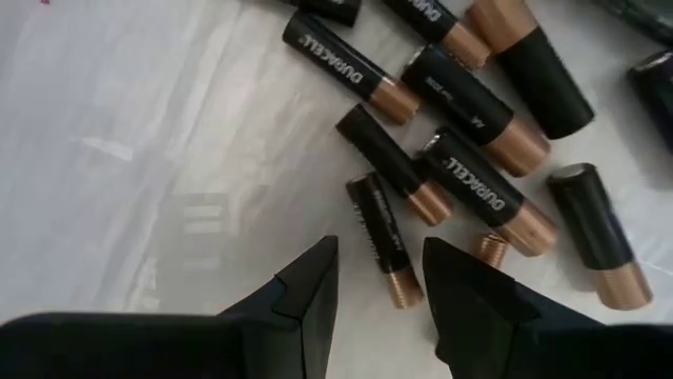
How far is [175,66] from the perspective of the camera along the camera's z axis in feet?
0.32

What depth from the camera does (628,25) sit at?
105 mm

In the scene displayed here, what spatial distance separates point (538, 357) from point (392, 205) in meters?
0.06

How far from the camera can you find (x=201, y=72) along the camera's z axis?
9.8 centimetres

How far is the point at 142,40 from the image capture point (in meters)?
0.10

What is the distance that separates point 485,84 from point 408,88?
0.03 m

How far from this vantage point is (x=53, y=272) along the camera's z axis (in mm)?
102

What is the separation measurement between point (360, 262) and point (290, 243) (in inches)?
0.91

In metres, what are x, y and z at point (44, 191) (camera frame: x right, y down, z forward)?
(-0.086, -0.001, 0.099)

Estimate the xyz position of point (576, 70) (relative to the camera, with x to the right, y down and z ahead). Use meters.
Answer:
(0.076, -0.039, 0.108)

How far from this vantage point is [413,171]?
0.328ft

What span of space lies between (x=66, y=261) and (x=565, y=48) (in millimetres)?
168

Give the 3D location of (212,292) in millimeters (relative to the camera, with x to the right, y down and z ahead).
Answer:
(-40, 31, 107)

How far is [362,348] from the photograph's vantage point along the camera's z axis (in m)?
0.11

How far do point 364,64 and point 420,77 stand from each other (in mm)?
16

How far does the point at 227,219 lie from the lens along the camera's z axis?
104 millimetres

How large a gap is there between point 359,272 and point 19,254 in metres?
0.10

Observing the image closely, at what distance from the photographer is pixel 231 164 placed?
102 millimetres
